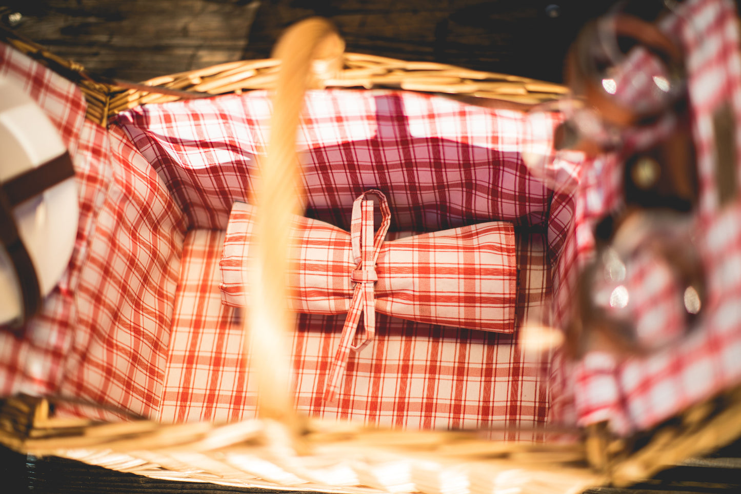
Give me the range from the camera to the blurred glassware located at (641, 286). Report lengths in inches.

Approx. 17.8 inches

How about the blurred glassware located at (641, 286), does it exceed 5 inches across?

No

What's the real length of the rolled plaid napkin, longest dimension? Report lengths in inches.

Approx. 9.8 inches

